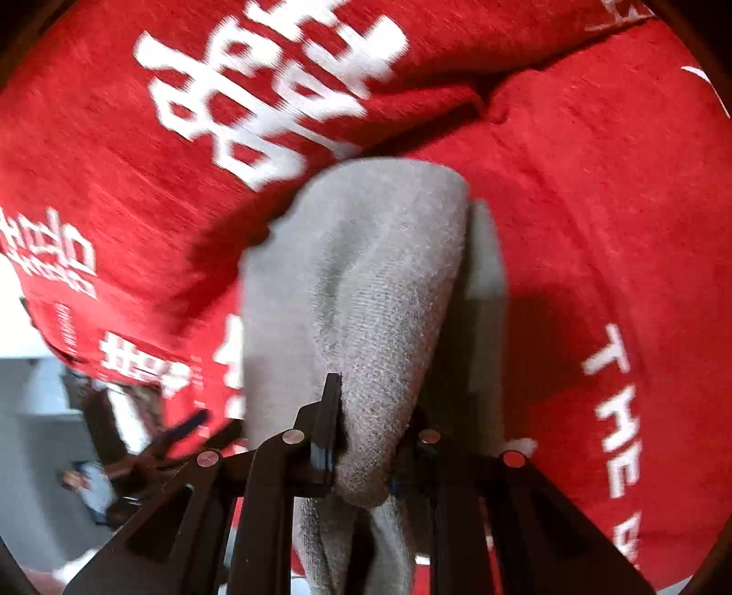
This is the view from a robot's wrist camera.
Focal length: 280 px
> Which is more close to camera, the surface at [311, 492] or the surface at [549, 216]?
surface at [311, 492]
> i need the depth for the surface at [439, 118]
Give it in cm.
18.2
> depth check: the surface at [309, 412] vs the surface at [514, 217], which is farther
surface at [514, 217]
> Measured from the camera, is the surface at [559, 463] farther than the surface at [440, 79]? Reply YES or NO.
NO
> how far is it the surface at [514, 217] to the surface at [440, 79]
Give it in cm.
12.3
> What's the spatial distance between the surface at [311, 492] and the surface at [549, 216]? Give it in cm.
17.1
